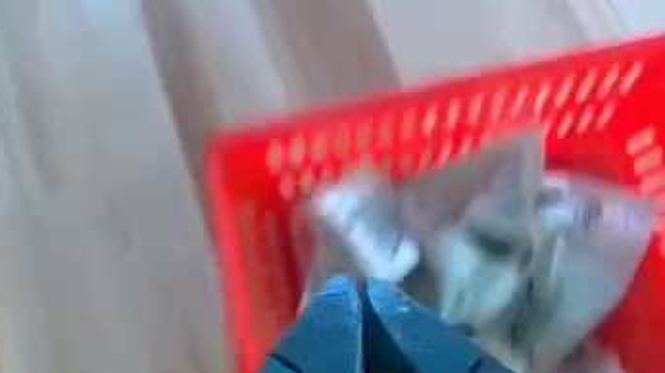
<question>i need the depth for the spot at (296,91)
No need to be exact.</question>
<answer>About 24 cm</answer>
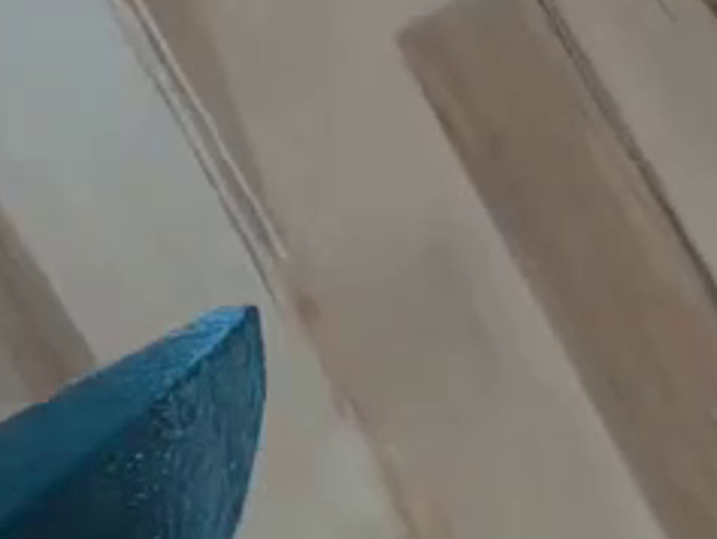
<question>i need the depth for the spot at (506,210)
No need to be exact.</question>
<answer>About 23 cm</answer>
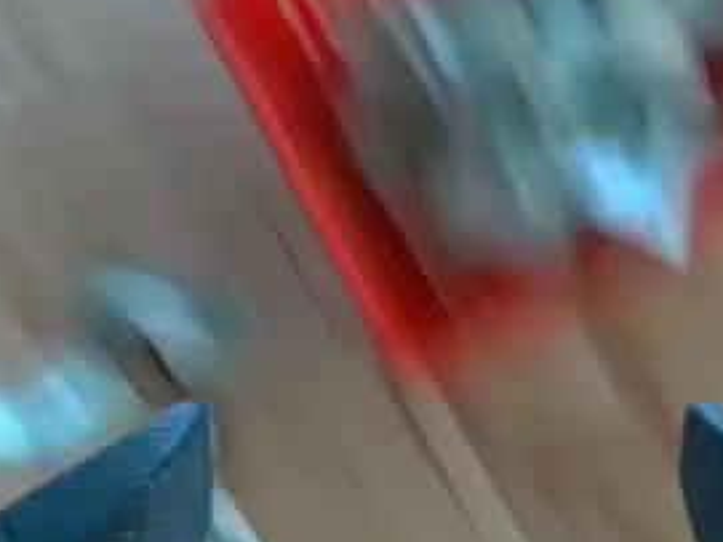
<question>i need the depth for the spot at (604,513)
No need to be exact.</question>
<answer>About 24 cm</answer>
